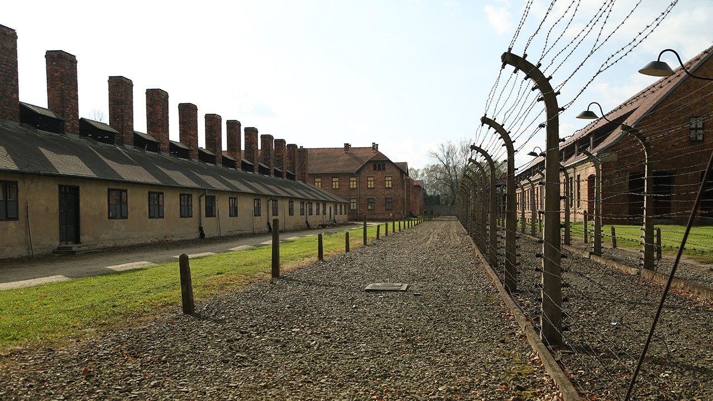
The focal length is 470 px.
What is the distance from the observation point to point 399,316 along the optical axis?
268 inches

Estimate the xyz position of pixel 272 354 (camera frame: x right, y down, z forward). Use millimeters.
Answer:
(-902, 1646, 5055)

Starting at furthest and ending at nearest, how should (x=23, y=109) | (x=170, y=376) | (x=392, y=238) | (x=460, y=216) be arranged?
(x=460, y=216) > (x=392, y=238) > (x=23, y=109) > (x=170, y=376)

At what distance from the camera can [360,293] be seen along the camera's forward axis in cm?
877

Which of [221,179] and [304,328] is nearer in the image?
[304,328]

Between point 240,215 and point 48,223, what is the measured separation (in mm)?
13308

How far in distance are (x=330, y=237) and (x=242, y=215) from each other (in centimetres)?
597

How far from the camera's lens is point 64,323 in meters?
6.42

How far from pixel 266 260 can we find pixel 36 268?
617cm

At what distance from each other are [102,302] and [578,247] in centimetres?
1438

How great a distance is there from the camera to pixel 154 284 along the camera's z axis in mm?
9766

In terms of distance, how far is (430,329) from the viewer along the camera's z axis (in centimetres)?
600

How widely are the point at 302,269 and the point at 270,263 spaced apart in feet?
6.17

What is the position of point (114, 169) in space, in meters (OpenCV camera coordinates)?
(-9.90, -1.29, 19.34)

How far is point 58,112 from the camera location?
814 inches

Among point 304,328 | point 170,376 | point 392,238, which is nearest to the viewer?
point 170,376

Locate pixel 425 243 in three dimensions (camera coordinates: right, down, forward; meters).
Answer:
(3.07, 1.93, 21.12)

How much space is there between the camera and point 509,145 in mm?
8539

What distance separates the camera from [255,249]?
62.1 feet

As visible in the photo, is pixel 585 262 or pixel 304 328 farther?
pixel 585 262

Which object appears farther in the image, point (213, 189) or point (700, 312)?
point (213, 189)

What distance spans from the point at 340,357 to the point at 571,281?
6397 mm

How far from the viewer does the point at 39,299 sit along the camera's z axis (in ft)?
26.8
